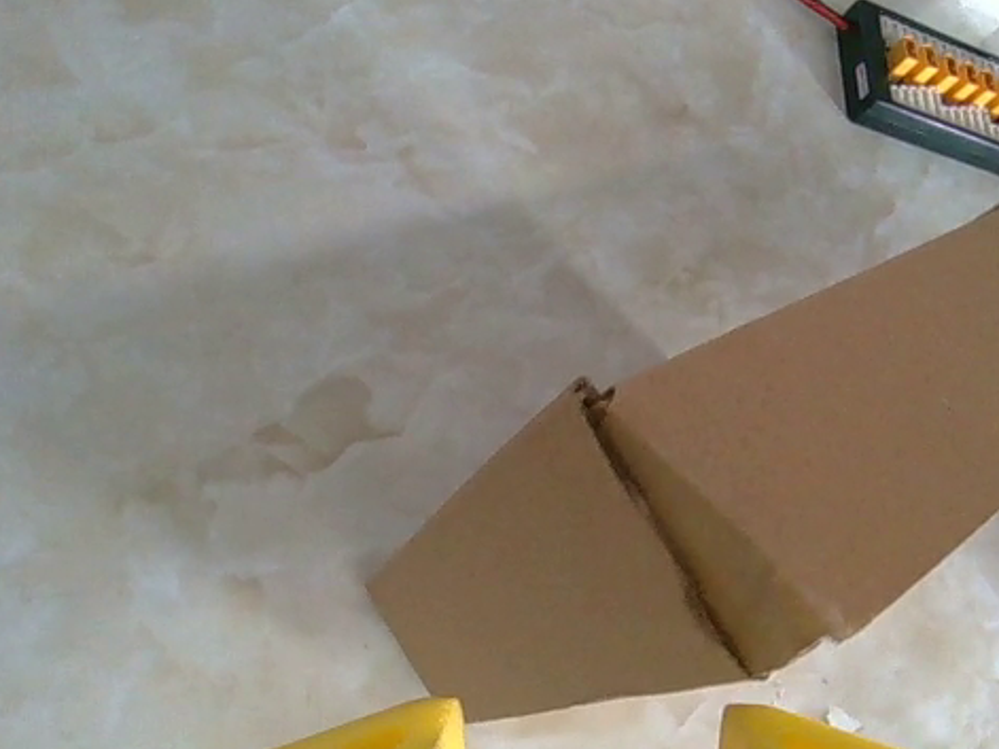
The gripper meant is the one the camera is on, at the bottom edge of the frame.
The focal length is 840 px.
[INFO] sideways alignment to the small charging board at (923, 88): right by 17 cm
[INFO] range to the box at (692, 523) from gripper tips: 4 cm
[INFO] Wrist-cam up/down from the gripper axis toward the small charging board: up
